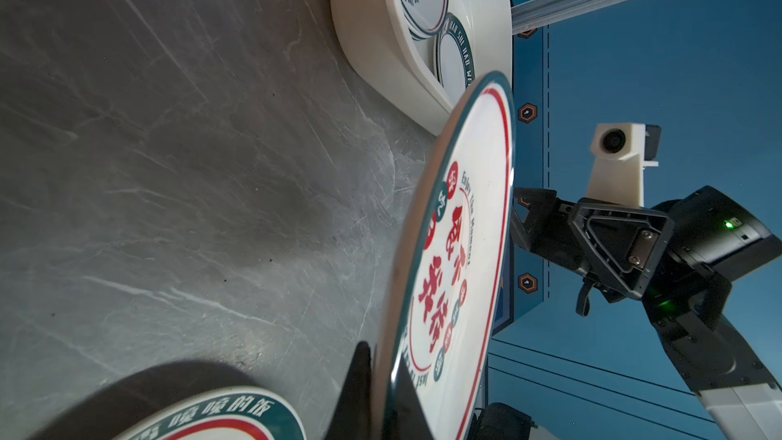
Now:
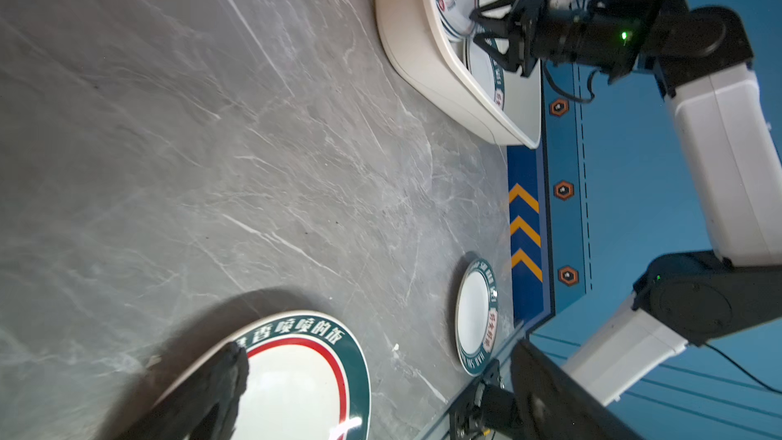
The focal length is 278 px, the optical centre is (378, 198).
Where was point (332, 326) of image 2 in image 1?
[257, 398]
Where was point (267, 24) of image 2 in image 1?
[164, 1]
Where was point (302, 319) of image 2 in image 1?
[210, 402]
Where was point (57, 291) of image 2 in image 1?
out of view
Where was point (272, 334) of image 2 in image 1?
[163, 431]
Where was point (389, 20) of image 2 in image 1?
[344, 9]
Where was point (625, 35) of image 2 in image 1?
moved
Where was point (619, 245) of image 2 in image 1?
hidden
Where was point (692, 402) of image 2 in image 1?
[632, 405]
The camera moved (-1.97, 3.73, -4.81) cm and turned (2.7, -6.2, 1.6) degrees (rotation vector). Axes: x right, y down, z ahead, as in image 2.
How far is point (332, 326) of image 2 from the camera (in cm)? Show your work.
Match in image 1: (257, 398)
Lens distortion: small, but non-square pixels can throw off triangulation
Depth ≈ 24.4 cm
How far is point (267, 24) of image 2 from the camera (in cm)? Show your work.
Match in image 1: (164, 1)
Lens distortion: small, but non-square pixels can throw off triangulation
Depth ≈ 23.5 cm
